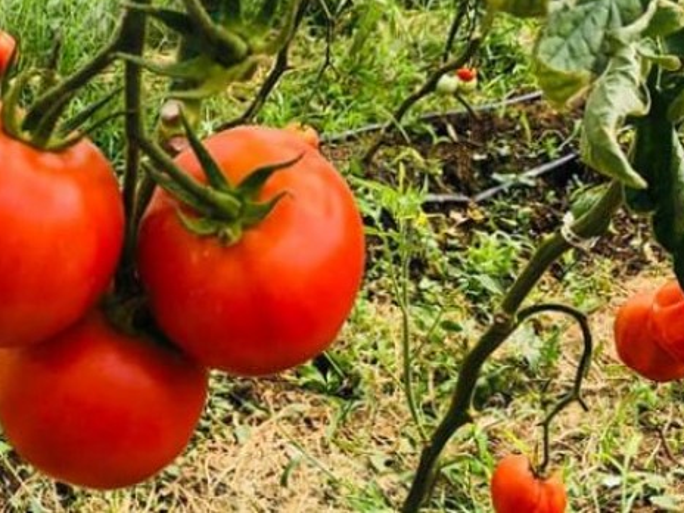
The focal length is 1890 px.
Looking through the camera, the small red tomato located at 98,404 is about 62.7 centimetres away.
Edge to edge, the ripe red tomato located at 258,269 spans 7.2 centimetres.
Measured from the camera, the ripe red tomato located at 258,269 is 59.6 centimetres away.
